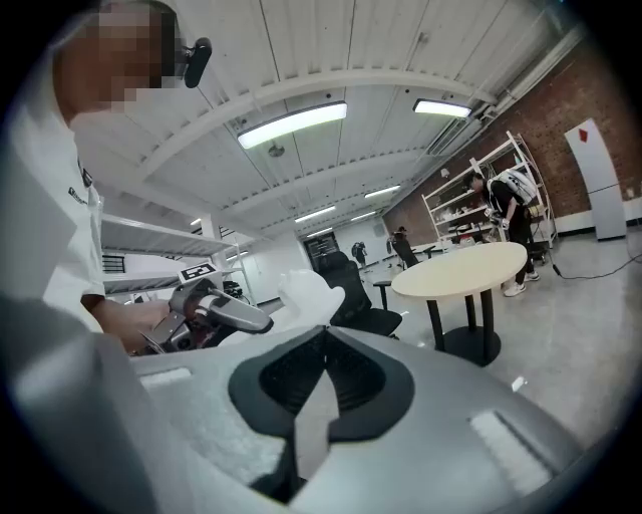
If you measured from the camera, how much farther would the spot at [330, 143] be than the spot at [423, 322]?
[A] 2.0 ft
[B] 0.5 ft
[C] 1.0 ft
A
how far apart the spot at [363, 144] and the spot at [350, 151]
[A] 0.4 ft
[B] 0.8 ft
B
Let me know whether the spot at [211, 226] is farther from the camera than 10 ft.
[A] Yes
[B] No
B
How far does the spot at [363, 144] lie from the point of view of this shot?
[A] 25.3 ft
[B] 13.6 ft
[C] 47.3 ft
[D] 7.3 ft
D
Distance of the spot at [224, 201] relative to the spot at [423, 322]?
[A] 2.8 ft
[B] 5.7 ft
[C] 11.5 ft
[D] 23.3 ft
C
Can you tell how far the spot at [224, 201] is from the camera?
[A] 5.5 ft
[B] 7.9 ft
B
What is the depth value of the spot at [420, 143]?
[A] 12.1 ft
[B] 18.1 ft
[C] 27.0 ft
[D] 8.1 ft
D
